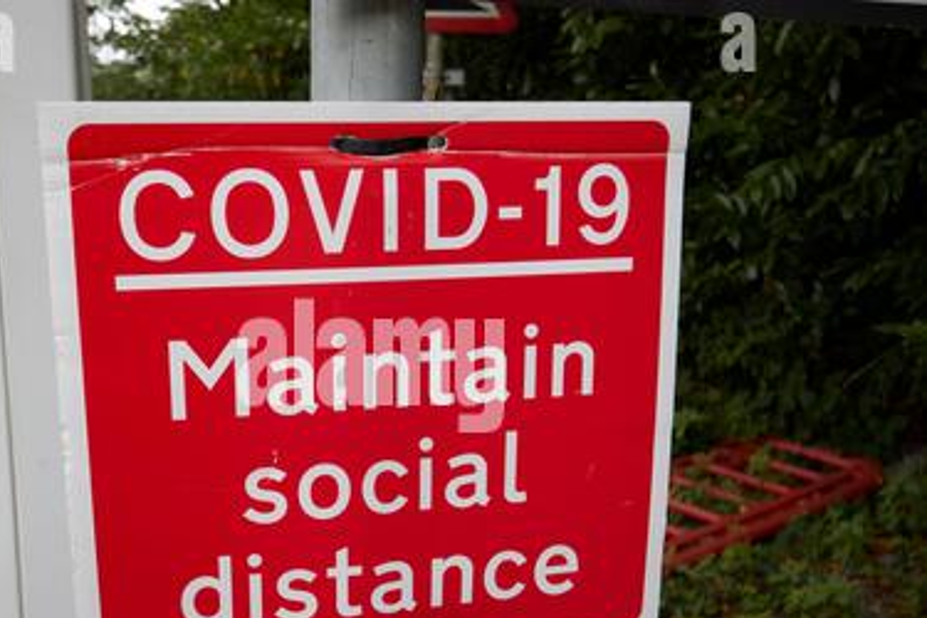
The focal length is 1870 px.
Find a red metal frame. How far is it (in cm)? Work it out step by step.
Position in the image: (755, 493)
Edges: (668, 517), (876, 463)
Apparent size = √((876 - 668)² + (517 - 463)²) = 215 px
True size ≈ 51.5 cm
Depth = focal length × true size / apparent size = 1870 × 51.5 / 215 = 447.9 cm
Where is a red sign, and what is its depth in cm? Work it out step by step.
Position in the image: (364, 376)
Edges: (67, 446), (676, 297)
Apparent size = √((676 - 67)² + (446 - 297)²) = 627 px
True size ≈ 52.3 cm
Depth = focal length × true size / apparent size = 1870 × 52.3 / 627 = 156.0 cm
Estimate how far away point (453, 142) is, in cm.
152.7
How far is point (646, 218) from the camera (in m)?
1.594
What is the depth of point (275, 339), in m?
1.527
